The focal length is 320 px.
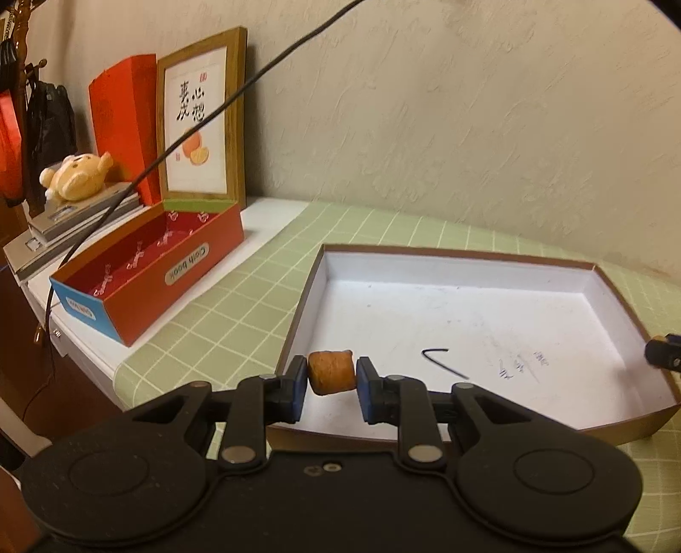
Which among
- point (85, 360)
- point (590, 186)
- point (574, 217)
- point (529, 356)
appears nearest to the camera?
point (529, 356)

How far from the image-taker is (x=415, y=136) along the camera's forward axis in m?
0.438

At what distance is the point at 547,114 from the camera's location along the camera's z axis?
0.327 m

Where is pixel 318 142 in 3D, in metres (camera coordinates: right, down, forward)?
(-0.029, -0.253, 0.509)

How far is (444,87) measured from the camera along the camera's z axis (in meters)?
0.375

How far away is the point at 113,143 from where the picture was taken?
22.84 inches

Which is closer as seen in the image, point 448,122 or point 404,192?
point 448,122

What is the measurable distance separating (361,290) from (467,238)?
187 mm

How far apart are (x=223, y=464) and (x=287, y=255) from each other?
1.163 ft

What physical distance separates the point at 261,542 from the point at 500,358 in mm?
257

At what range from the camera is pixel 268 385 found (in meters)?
0.105

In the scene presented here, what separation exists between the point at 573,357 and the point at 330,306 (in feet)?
0.813

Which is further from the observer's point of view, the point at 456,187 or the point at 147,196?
the point at 147,196

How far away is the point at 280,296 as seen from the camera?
1.081 feet

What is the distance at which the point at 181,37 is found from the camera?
0.464 metres

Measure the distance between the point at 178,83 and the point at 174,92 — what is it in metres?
0.022

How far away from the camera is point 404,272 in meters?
0.330

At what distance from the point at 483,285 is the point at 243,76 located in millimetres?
497

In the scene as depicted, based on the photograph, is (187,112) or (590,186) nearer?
(590,186)

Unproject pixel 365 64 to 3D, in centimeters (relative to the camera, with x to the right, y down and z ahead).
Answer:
(4.8, -34.7, 40.0)

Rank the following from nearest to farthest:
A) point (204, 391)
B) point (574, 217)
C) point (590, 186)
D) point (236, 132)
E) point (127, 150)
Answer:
point (204, 391), point (590, 186), point (574, 217), point (236, 132), point (127, 150)

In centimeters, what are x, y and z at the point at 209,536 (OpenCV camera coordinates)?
(-2.1, 4.1, 3.8)

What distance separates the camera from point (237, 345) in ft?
0.892
